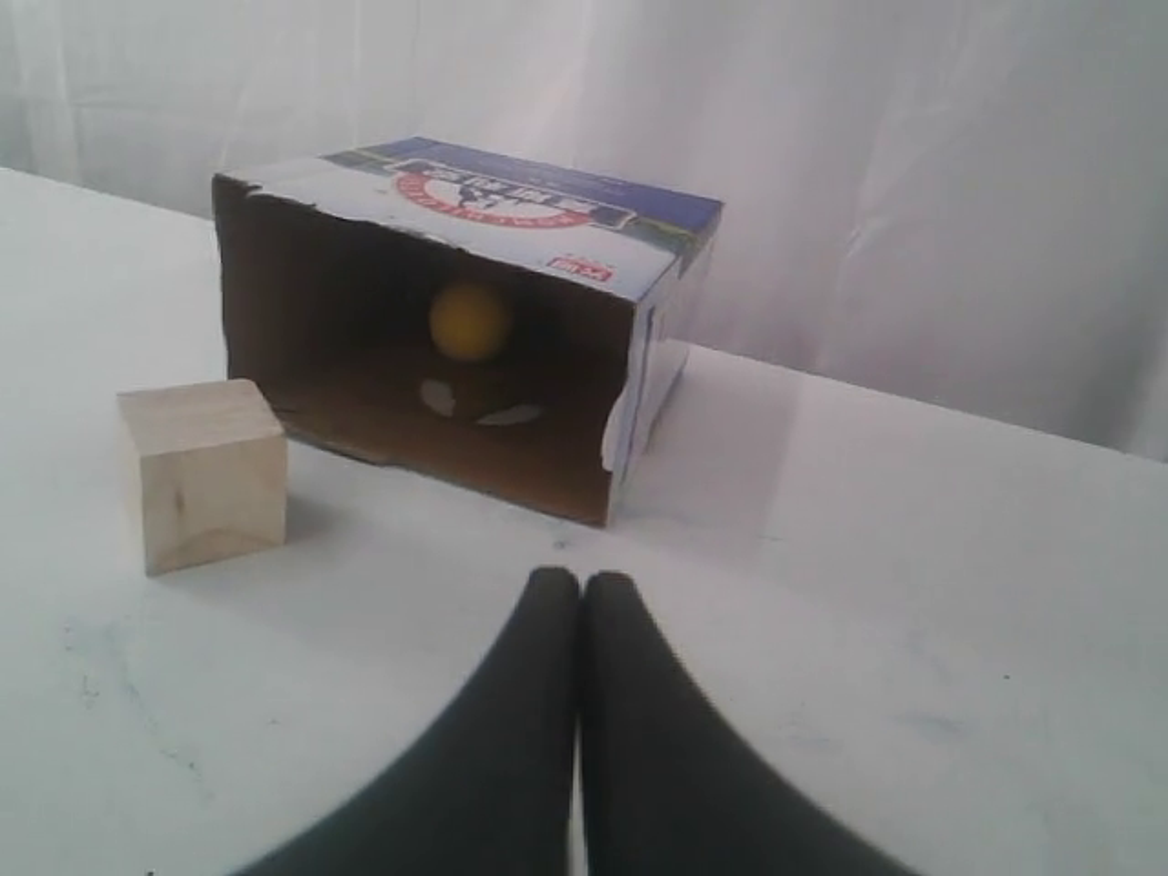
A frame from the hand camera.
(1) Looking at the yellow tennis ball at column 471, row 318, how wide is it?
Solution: 57 mm, roughly.
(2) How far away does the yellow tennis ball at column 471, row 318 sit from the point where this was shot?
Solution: That's 618 mm.
